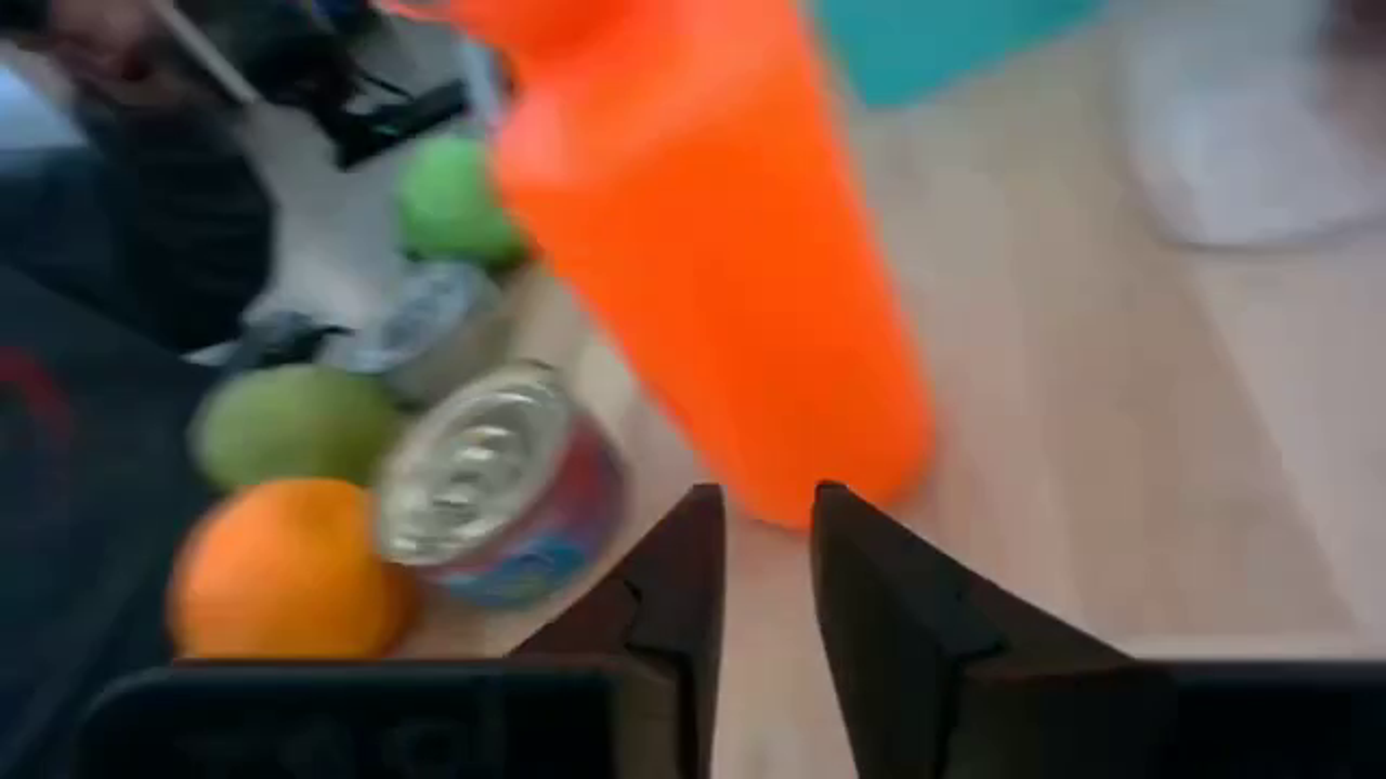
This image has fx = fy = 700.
Width-wise, the silver-topped can seen at (x=503, y=474) comes in at 0.076 meters.
Along the camera's viewing axis, the silver-topped can seen at (x=503, y=474) is 0.238 meters out.
